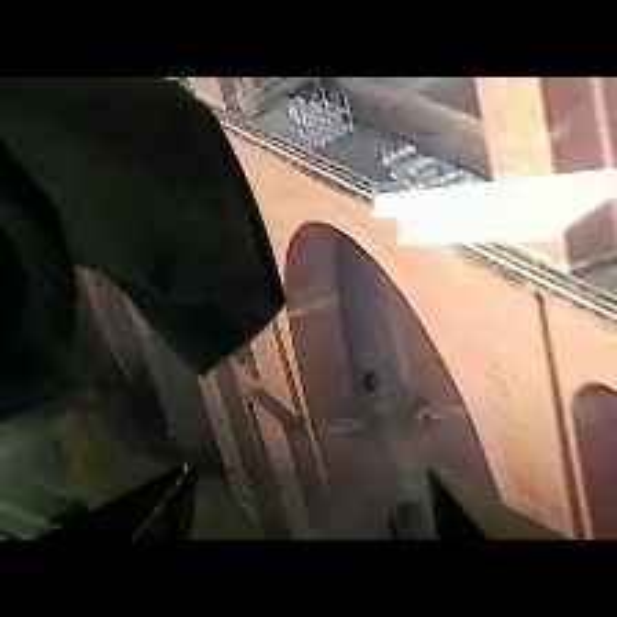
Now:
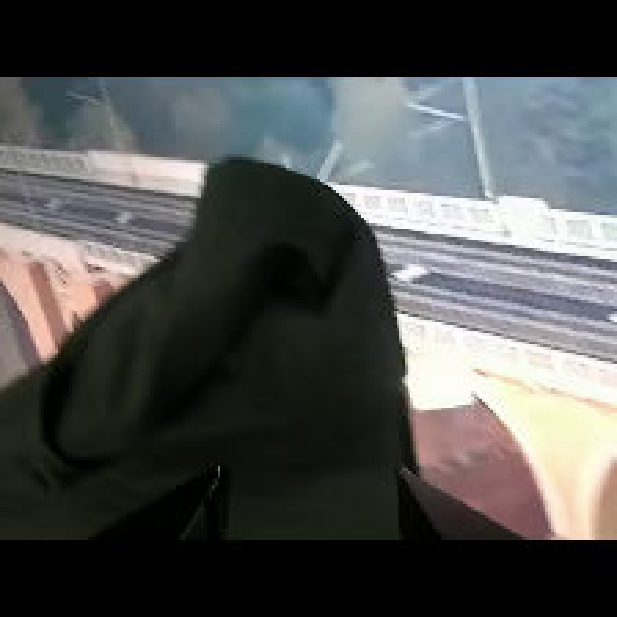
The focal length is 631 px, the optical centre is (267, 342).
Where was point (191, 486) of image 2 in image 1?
on the gripper
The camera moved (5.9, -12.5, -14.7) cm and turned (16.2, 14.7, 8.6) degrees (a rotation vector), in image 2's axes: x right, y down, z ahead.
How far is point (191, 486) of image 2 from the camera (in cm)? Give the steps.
Same point in image 1: it moves with the camera, so can't triangulate
Estimated depth ~ 17.1 cm
